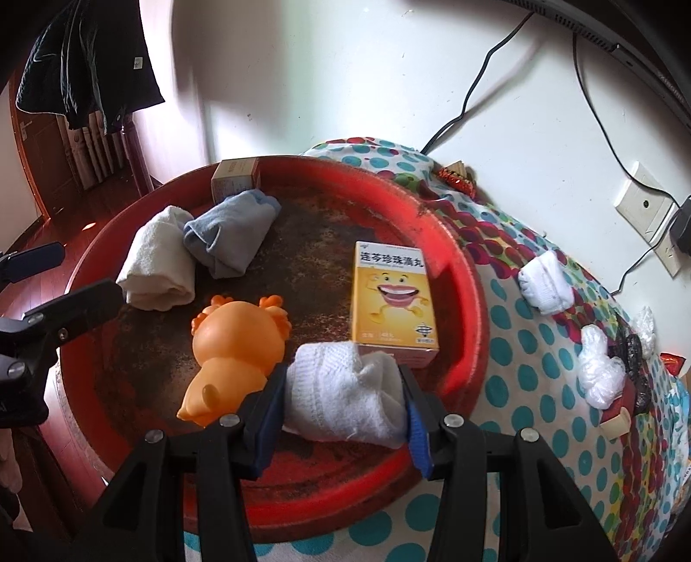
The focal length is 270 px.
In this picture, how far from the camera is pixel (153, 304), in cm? Somewhere near 16.2 centimetres.
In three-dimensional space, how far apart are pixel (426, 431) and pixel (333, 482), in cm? About 8.3 centimetres, straight-line.
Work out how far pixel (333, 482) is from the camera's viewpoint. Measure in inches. The camera is 4.7 inches from pixel (333, 482).
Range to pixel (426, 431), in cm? Depth: 7.1 centimetres.
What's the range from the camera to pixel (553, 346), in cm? 19.2 centimetres.
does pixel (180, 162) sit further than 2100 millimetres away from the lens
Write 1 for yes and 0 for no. 0
